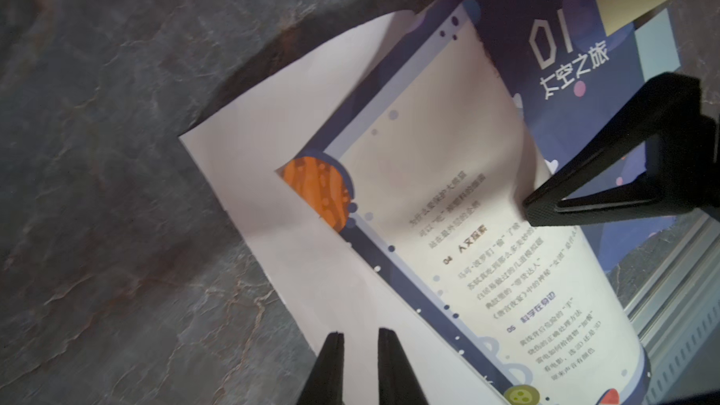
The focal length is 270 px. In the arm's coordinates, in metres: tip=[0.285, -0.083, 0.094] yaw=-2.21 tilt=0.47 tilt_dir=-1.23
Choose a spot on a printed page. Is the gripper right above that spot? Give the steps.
Printed page: at (368, 177)
Going straight down, the gripper lands at: (328, 265)
Gap right in the picture ≈ 0.023 m
Gap up in the picture ≈ 0.053 m
Picture right, in the arm's axes = (cos(yaw), sin(yaw)) = (cos(-2.21), sin(-2.21)) = (-0.597, -0.803)
Picture up, in the arm's axes = (-sin(yaw), cos(yaw)) = (0.803, -0.597)
Move = gap right * picture right + gap up * picture up = 0.023 * (-0.597, -0.803) + 0.053 * (0.803, -0.597) = (0.029, -0.050) m
Target = tip + move = (0.285, -0.083) + (0.029, -0.050) = (0.314, -0.133) m
Distance to move = sqrt(0.029^2 + (-0.050)^2) = 0.058 m
Lined up (within 0.02 m)? 0.058 >= 0.02, so no
